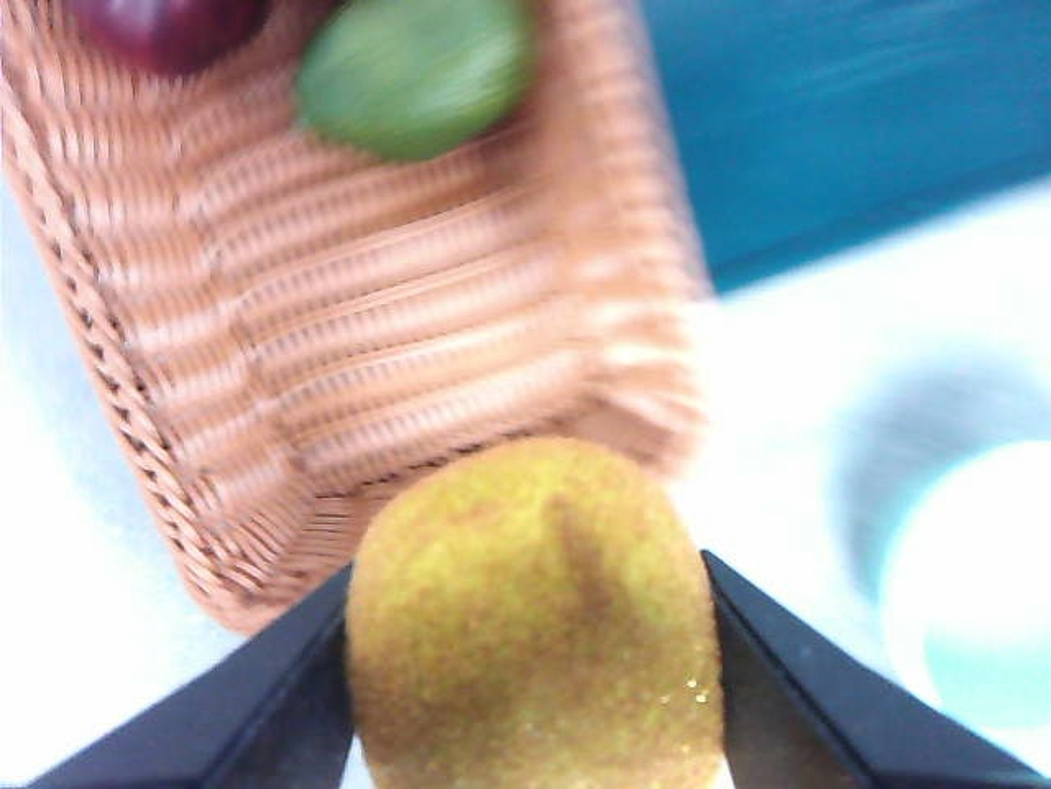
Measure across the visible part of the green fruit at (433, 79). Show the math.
Physical size ≈ 8.0 cm
Edges: (298, 79), (529, 79)
Size in pixels = 529 - 298 = 231 px
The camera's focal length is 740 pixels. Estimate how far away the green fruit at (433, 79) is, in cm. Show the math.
Depth = focal length × physical size / size in pixels = 740 × 8.0 / 231 = 25.6 cm
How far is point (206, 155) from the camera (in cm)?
29.3
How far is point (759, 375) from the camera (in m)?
0.33
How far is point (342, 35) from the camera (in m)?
0.25
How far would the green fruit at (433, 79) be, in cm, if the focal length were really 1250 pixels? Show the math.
Depth = focal length × physical size / size in pixels = 1250 × 8.0 / 231 = 43.3 cm
